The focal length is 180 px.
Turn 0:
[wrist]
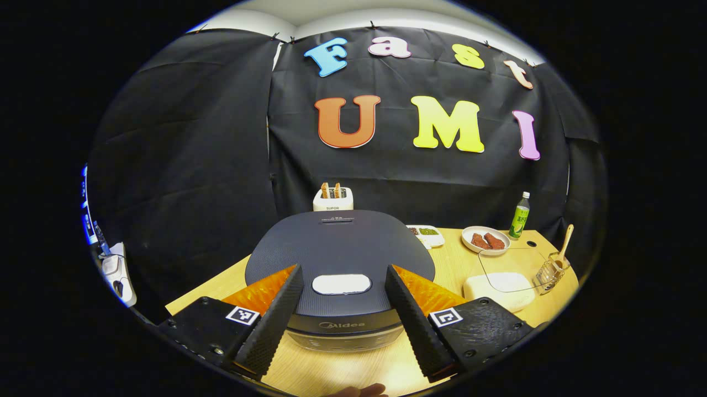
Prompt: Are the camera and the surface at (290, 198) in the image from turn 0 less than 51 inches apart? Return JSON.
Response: {"value": true}

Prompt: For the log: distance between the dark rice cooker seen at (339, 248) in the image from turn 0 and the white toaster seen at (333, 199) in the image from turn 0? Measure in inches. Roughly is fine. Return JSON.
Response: {"value_in": 14}

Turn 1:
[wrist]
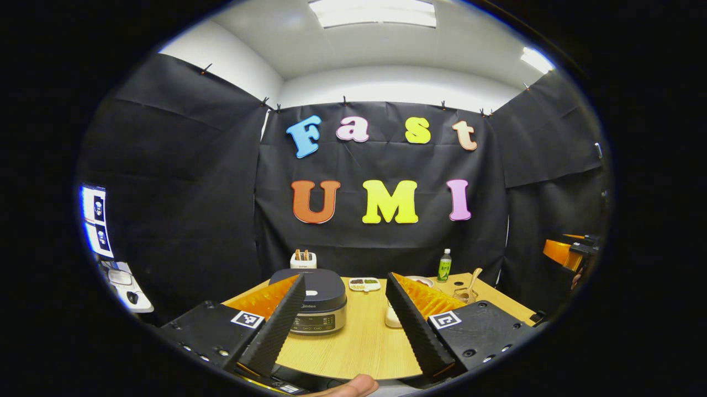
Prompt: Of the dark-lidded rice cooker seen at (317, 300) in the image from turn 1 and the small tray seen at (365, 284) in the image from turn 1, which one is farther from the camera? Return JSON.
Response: {"value": "small tray"}

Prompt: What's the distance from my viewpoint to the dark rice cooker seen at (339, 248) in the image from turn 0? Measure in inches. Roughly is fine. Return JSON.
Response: {"value_in": 7}

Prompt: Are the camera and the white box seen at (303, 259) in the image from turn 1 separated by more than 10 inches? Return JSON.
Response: {"value": true}

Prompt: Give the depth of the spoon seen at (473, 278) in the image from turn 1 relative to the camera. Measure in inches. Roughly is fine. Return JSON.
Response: {"value_in": 19}

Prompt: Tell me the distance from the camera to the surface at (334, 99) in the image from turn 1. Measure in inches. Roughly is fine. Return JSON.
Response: {"value_in": 49}

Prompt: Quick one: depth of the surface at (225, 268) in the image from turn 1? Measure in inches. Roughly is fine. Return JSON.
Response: {"value_in": 31}

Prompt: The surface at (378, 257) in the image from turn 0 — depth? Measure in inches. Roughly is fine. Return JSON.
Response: {"value_in": 7}

